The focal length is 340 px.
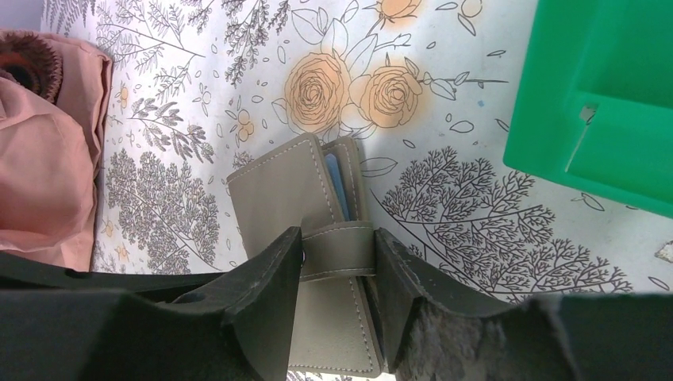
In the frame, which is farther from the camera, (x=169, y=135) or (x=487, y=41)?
(x=169, y=135)

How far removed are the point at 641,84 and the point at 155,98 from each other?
0.267 metres

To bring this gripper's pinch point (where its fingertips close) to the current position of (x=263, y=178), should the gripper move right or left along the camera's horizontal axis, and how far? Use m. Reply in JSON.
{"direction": "left", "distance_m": 0.036}

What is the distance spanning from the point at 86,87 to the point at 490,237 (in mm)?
332

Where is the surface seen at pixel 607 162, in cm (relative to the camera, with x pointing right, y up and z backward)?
(6.1, 0.7, -7.7)

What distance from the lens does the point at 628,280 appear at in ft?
0.348

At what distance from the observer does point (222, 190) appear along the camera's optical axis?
21.0cm

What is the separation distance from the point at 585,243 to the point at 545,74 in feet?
0.234

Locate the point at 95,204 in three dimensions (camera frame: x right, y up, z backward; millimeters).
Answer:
(-219, -9, -304)

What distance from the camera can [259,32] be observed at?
7.28 inches

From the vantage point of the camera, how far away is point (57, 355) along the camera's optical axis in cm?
3.0

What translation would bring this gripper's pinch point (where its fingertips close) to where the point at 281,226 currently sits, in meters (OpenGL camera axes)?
(-0.027, 0.003, -0.013)

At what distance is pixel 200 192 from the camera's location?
22.3 centimetres

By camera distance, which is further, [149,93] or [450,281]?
[149,93]

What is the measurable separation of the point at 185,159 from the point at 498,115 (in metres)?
0.193

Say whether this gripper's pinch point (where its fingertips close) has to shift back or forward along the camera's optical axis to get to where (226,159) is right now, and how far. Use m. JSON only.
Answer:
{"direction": "forward", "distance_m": 0.057}

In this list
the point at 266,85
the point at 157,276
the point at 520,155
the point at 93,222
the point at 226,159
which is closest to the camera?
the point at 520,155

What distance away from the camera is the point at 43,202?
292 mm

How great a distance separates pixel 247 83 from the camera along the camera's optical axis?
0.192 metres

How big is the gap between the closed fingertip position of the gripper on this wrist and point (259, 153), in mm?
73

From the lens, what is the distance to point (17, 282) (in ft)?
0.351

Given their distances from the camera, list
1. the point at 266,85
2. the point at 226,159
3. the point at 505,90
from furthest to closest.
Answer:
the point at 226,159 → the point at 266,85 → the point at 505,90

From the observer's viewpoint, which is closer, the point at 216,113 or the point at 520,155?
the point at 520,155

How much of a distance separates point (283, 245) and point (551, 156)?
0.085m

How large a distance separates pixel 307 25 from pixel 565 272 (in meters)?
0.152

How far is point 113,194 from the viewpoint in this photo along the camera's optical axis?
29.1 cm

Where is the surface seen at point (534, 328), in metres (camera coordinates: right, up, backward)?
(0.020, -0.014, -0.035)
